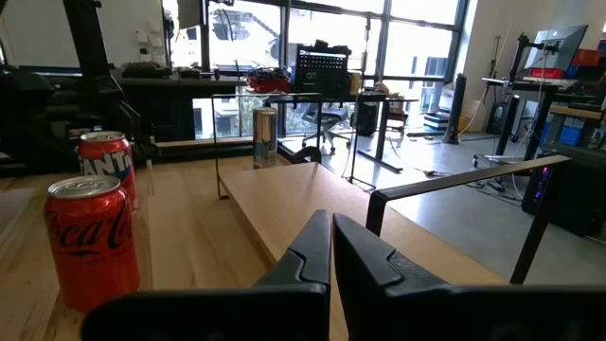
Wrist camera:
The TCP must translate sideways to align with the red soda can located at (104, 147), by 11 in to the left.
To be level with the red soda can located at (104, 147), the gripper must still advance 11 in.
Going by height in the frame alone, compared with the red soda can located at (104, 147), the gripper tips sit lower.
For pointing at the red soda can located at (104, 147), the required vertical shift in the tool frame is down.
